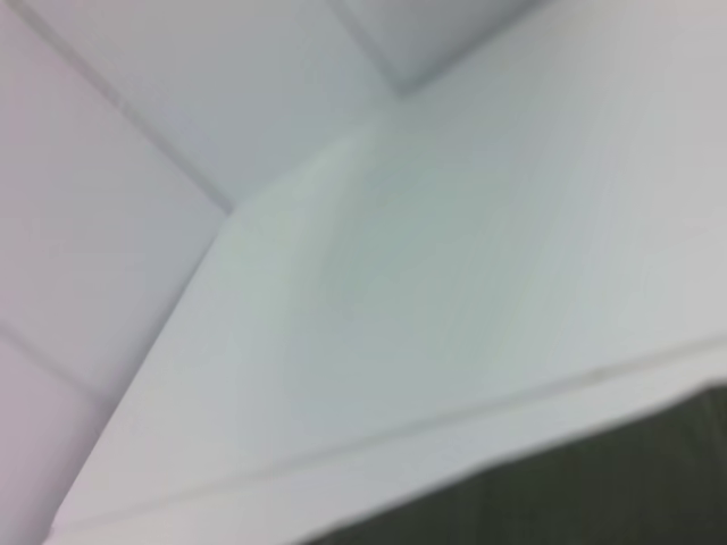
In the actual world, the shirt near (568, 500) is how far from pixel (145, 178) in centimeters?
91.8 cm
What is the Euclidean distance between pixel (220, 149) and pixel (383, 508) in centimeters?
79.5 cm
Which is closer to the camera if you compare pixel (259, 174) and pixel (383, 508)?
pixel (383, 508)
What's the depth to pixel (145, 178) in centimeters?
110.5 cm
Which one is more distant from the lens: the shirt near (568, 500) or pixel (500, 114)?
pixel (500, 114)
